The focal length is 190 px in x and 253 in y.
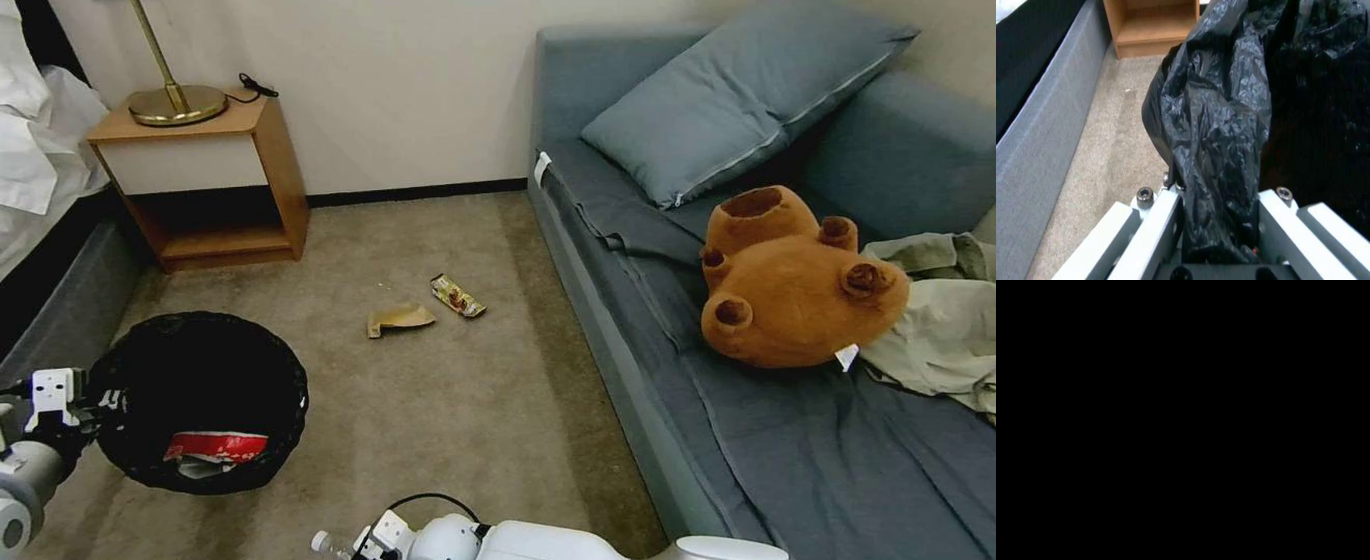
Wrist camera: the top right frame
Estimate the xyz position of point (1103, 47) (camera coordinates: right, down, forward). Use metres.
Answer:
(-0.384, -0.332, 0.907)

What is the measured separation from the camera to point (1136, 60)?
92.2 centimetres

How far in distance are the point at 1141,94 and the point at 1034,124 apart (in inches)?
15.09

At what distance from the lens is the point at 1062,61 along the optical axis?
603 mm

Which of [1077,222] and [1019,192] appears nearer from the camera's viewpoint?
[1019,192]

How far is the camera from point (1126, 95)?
782 mm

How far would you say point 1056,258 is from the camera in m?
0.462

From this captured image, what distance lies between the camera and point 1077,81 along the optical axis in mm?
666

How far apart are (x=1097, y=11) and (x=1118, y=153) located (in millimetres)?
538

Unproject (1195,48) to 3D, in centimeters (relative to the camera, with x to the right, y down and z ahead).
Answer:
(0.8, -4.3, 12.1)

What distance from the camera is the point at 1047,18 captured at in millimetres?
587

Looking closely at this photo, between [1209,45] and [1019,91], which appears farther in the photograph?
[1019,91]

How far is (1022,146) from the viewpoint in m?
0.432

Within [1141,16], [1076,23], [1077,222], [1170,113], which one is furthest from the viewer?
[1141,16]

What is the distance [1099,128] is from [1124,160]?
0.539 feet

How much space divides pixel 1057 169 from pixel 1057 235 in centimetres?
13.6

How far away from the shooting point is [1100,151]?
0.631 metres

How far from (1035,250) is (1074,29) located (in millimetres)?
570

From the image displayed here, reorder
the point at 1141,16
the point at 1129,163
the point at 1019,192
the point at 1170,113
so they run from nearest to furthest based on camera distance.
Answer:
the point at 1170,113 → the point at 1019,192 → the point at 1129,163 → the point at 1141,16

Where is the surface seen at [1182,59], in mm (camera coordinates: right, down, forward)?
(-1, -38, 119)

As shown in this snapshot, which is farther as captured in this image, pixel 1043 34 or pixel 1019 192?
pixel 1043 34

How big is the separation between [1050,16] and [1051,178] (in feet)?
1.273

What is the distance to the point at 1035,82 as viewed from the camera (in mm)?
529
